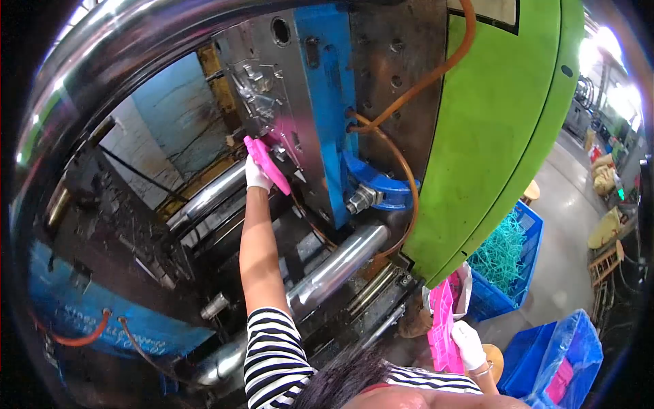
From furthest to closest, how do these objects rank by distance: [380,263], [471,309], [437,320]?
1. [471,309]
2. [380,263]
3. [437,320]

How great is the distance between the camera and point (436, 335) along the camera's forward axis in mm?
315

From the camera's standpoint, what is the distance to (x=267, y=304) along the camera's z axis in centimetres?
31.1

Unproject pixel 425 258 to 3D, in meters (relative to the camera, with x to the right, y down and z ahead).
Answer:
(0.259, 0.141, 0.544)

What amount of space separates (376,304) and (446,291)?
0.279m

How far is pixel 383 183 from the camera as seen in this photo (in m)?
0.370

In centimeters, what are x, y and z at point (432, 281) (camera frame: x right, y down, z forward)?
(30.5, 22.5, 57.0)

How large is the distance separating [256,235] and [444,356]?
1.527 feet

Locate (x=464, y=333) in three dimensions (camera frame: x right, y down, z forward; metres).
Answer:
(0.291, 0.278, 0.340)

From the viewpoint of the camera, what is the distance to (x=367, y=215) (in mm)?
607

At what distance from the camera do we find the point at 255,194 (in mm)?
480

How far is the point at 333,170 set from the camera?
438 mm

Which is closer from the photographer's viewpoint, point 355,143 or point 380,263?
point 355,143

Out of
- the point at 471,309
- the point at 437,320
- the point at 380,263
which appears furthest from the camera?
the point at 471,309

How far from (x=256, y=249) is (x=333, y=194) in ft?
0.692

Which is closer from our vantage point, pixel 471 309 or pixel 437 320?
pixel 437 320

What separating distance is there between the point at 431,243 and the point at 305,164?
0.354m

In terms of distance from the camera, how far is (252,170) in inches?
19.77

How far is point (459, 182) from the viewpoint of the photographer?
0.970 feet

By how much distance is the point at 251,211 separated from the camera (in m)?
0.448

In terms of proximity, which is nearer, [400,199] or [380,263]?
[400,199]

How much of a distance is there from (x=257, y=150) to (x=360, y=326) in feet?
1.966

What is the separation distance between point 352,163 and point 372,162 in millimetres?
66
